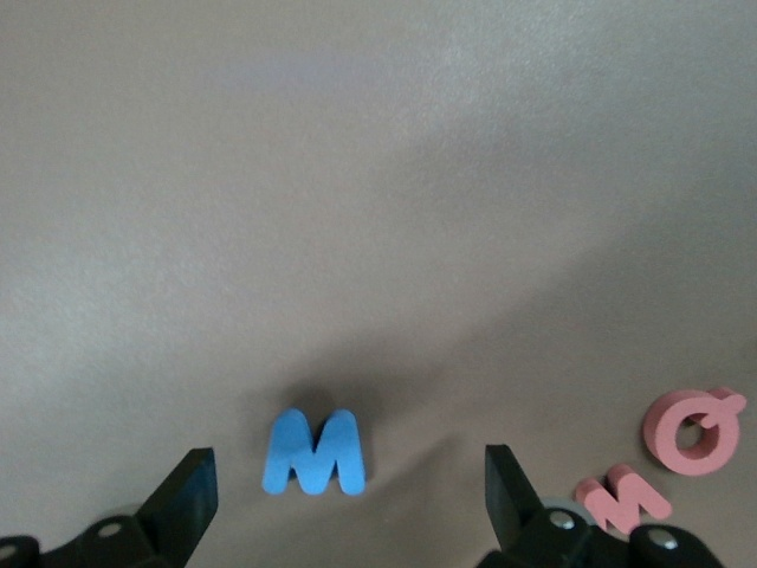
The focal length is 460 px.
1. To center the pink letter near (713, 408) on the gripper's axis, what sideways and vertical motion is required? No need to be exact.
14 centimetres to the right, 1 centimetre up
